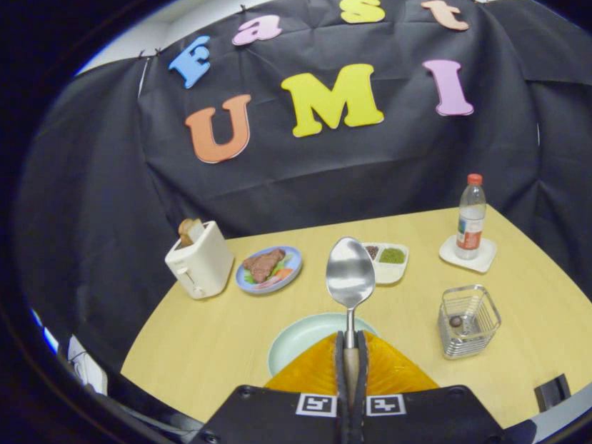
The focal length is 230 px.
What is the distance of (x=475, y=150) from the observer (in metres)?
0.69

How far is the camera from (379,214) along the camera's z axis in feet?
3.01

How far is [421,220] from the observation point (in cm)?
67.6

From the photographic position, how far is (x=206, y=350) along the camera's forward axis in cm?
40.1

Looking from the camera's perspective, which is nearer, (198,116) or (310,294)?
(310,294)

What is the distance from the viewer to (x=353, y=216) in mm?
944

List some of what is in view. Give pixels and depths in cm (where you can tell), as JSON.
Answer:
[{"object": "white divided dish", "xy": [390, 261], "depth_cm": 51.3}, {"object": "table", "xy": [538, 307], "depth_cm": 21.0}, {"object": "clear bottle", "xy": [470, 218]}, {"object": "cream toaster", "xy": [200, 261], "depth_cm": 54.0}, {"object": "white coaster", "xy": [467, 255], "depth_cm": 41.7}, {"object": "wire cutlery holder", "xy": [468, 322]}]

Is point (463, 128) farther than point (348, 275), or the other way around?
point (463, 128)

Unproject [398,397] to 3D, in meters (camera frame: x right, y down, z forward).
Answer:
(0.030, 0.071, 0.051)

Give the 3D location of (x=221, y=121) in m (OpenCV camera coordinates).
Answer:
(-0.344, -0.476, 0.848)

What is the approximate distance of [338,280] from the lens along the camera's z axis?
0.524 ft

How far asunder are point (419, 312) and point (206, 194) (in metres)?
0.96

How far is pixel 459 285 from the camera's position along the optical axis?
37.0 cm

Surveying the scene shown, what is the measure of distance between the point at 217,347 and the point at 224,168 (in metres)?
0.78

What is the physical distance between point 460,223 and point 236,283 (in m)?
0.61

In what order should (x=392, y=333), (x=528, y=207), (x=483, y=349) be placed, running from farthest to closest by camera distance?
(x=528, y=207), (x=392, y=333), (x=483, y=349)

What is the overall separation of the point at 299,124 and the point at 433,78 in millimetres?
579

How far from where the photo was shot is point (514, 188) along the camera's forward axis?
0.64 metres
